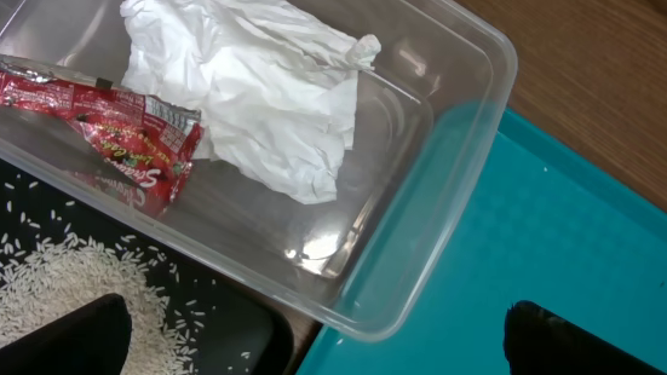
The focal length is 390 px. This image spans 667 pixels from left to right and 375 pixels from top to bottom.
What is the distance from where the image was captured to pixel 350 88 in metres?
0.30

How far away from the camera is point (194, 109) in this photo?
0.25 metres

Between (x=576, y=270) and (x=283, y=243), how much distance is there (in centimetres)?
24.7

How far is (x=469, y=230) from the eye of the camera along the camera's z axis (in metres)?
0.32

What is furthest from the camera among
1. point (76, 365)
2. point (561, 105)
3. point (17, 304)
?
point (561, 105)

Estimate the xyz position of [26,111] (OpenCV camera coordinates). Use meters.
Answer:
(-0.202, -0.050, 0.248)

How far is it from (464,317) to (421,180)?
0.11 metres

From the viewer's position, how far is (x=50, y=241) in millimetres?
255

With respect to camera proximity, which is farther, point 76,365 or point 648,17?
point 648,17

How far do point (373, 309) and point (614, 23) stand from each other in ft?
1.19

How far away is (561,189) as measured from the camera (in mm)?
340

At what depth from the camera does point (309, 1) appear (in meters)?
0.27

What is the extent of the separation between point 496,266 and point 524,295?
1.32 inches

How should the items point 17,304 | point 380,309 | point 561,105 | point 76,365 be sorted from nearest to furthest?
1. point 76,365
2. point 380,309
3. point 17,304
4. point 561,105

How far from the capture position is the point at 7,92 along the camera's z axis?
22.3cm

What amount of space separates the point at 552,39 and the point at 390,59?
0.566 feet

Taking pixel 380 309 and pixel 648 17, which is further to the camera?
pixel 648 17

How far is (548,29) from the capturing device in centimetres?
35.7

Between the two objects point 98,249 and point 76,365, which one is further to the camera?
point 98,249

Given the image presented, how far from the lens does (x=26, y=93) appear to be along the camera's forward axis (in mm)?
226

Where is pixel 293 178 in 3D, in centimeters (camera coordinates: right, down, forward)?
(-2.7, -0.6, 26.6)

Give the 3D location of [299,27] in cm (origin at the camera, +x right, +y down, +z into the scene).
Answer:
(-2.2, -10.1, 24.5)

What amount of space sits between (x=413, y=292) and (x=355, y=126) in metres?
0.15
